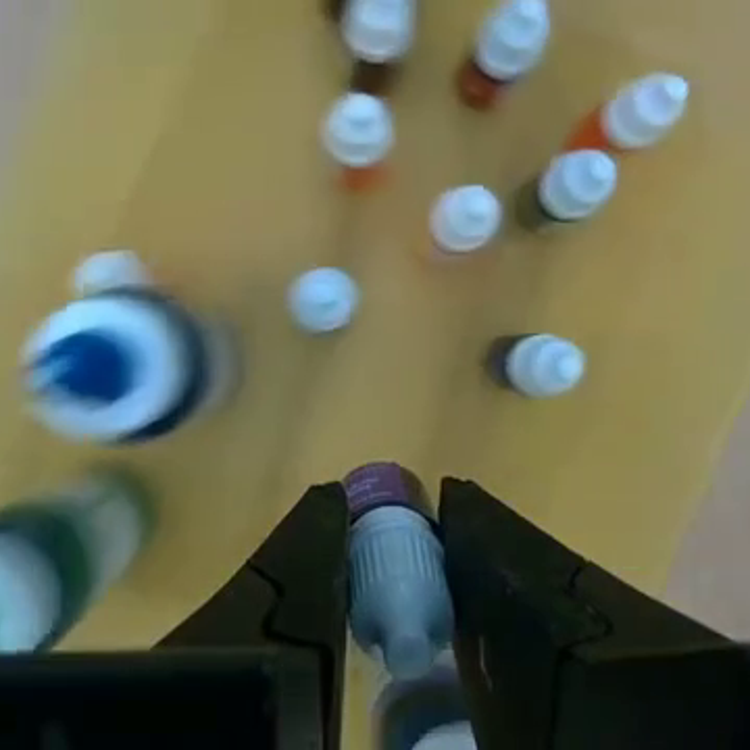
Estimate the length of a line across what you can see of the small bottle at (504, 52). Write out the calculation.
Real span: about 1.8 cm
Edge pixels: (478, 39), (532, 66)
Span in pixels = sqrt((532 - 478)^2 + (66 - 39)^2) = 60 px
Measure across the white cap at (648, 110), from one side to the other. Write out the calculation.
Real span: about 1.7 cm
Edge pixels: (625, 87), (668, 130)
Span in pixels = sqrt((668 - 625)^2 + (130 - 87)^2) = 61 px
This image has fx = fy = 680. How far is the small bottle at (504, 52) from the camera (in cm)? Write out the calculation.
Distance from the camera = focal length * real span / span in pixels = 680 * 1.8 / 60 = 20.4 cm
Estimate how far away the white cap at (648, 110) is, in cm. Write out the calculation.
Distance from the camera = focal length * real span / span in pixels = 680 * 1.7 / 61 = 19.0 cm
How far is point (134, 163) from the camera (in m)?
0.23
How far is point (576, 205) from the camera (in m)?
0.20
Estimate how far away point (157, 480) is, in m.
0.23
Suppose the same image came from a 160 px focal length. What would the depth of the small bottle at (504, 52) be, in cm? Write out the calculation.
Distance from the camera = focal length * real span / span in pixels = 160 * 1.8 / 60 = 4.8 cm
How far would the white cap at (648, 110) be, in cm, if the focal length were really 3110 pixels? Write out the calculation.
Distance from the camera = focal length * real span / span in pixels = 3110 * 1.7 / 61 = 86.7 cm
